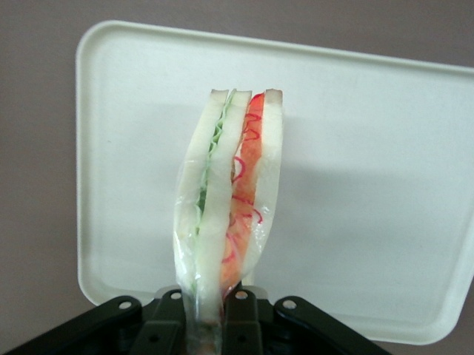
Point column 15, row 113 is 0.0cm above the tabletop.
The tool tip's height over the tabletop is 11.2cm.
